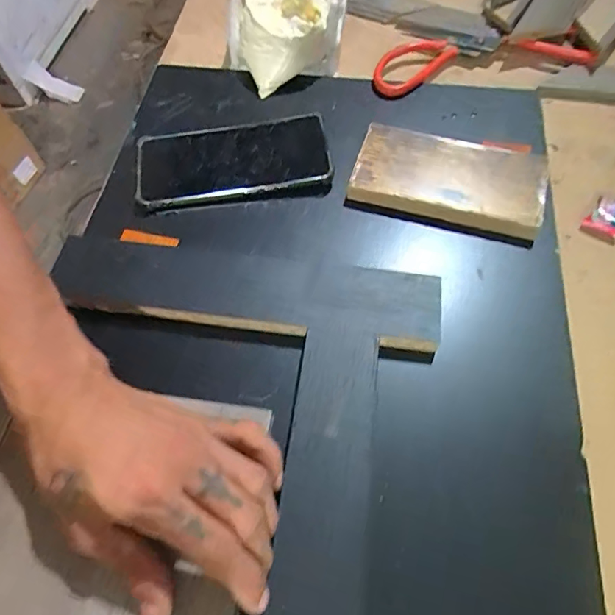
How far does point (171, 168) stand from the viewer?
0.42 meters

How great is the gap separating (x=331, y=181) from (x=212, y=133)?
118mm

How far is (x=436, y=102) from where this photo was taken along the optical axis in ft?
1.50

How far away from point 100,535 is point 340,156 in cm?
33.8

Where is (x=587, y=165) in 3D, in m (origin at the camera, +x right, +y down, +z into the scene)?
(0.246, -0.125, 0.420)

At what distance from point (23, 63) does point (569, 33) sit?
183.0 centimetres

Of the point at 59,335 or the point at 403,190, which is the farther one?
the point at 403,190

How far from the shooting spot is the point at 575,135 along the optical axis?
42.6cm

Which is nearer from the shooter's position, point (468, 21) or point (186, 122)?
point (186, 122)

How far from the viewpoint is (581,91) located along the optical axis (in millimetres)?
449

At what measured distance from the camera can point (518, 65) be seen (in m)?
0.47

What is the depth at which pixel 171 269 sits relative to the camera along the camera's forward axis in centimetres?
36.7

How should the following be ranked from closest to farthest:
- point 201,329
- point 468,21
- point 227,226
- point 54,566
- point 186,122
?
point 54,566 < point 201,329 < point 227,226 < point 186,122 < point 468,21

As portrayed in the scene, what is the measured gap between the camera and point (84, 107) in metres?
1.71

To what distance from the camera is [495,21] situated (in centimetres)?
47.4

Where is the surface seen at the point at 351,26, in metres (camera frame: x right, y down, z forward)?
(0.047, -0.302, 0.513)

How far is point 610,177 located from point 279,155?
0.940 feet

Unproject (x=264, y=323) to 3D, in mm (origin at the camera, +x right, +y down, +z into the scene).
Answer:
(-30, 11, 338)

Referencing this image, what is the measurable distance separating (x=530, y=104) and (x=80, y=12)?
2022mm

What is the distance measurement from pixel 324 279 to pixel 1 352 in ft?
0.67

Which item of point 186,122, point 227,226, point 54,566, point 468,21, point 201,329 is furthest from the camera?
point 468,21

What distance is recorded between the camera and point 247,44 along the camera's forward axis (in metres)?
0.45

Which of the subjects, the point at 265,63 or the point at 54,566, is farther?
the point at 265,63
